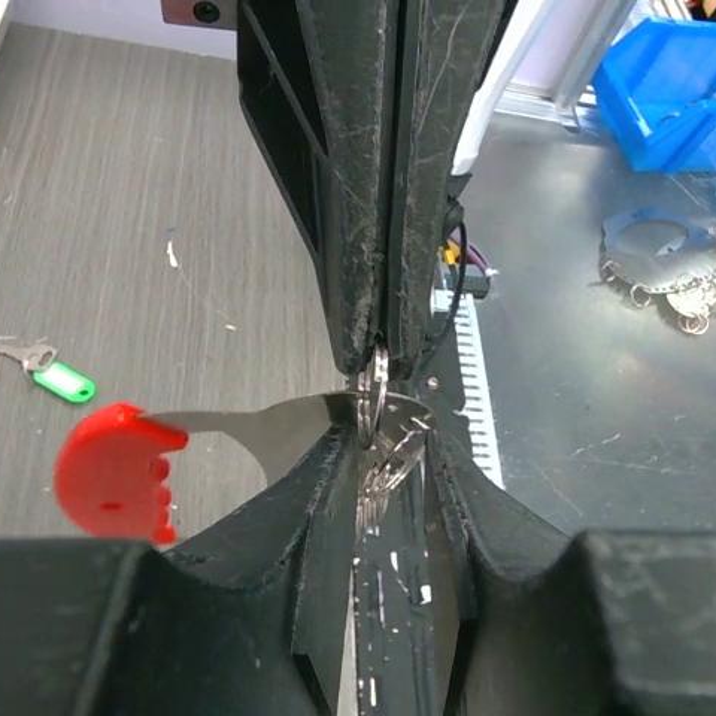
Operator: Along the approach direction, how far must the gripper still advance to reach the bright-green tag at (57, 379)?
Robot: 8.5 inches
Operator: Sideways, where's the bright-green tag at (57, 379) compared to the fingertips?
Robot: 9.9 inches to the left
